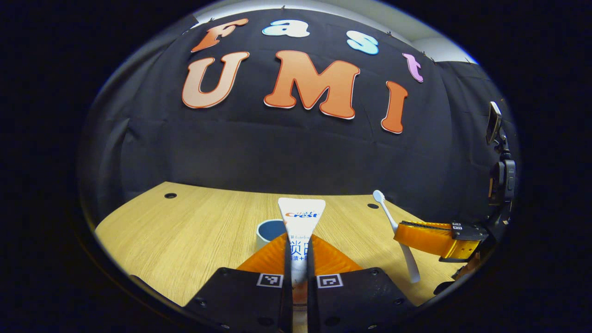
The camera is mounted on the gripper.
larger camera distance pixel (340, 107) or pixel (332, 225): pixel (340, 107)
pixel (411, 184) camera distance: 77.5 cm
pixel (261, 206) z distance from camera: 53.3 cm
